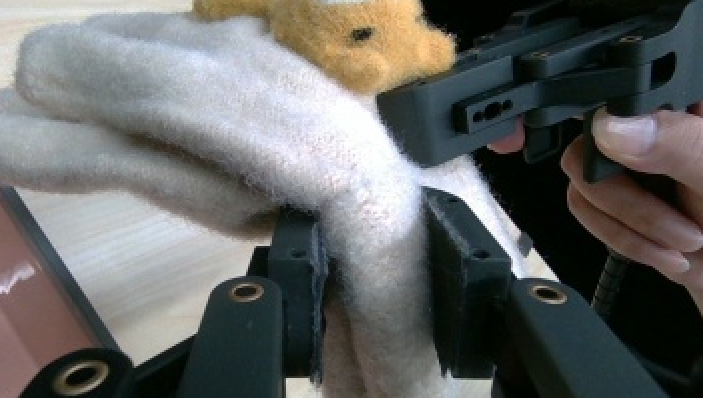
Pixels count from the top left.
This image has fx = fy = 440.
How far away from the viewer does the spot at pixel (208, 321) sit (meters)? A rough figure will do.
0.06 meters

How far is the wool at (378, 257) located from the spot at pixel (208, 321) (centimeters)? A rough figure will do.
4 centimeters

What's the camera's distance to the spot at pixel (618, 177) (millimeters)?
180 millimeters

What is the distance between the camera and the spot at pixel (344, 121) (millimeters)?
111 millimeters

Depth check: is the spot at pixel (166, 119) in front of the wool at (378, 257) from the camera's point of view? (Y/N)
N

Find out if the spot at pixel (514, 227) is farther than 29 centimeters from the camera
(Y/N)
Y

